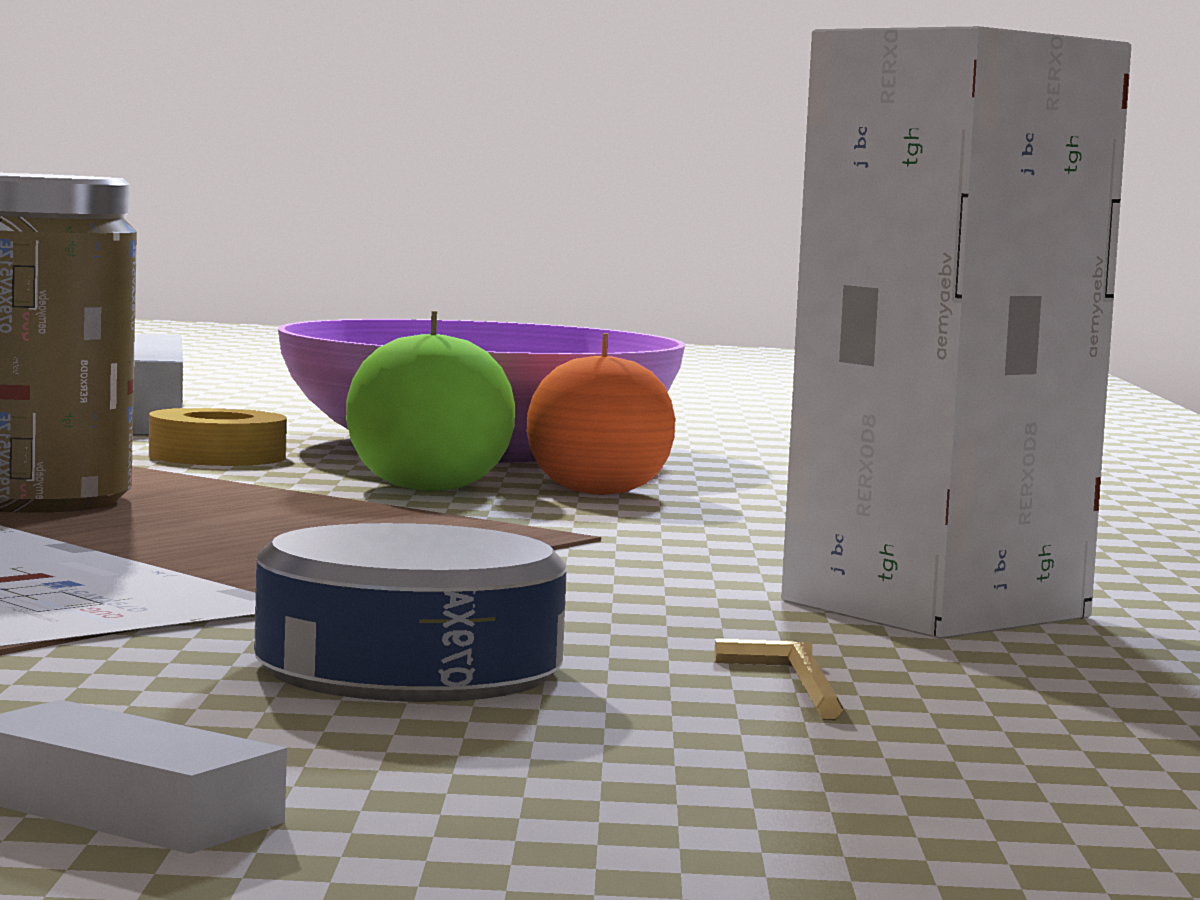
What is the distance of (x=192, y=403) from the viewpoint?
4.287 ft

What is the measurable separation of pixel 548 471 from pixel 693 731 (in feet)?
1.365

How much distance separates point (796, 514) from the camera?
781 mm

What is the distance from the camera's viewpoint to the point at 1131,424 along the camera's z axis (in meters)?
1.420

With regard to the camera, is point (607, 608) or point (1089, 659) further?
point (607, 608)

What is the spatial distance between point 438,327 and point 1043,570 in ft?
1.754

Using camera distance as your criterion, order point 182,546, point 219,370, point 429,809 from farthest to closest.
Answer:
1. point 219,370
2. point 182,546
3. point 429,809

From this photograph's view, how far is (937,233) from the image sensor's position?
729 millimetres

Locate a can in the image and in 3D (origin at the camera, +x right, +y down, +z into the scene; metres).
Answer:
[409,611], at (-0.049, 0.042, 0.614)

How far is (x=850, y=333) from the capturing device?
2.489 ft

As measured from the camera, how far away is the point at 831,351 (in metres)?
0.765

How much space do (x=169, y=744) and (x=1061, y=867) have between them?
189 mm

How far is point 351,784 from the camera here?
0.537m

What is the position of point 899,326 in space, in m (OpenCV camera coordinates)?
(0.094, -0.039, 0.742)

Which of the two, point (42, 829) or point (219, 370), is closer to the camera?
point (42, 829)

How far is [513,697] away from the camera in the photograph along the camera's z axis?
63.1cm

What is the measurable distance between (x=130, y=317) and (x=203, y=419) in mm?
161

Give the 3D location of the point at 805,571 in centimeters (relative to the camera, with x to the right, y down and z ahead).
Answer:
(6.7, 4.0, 77.9)
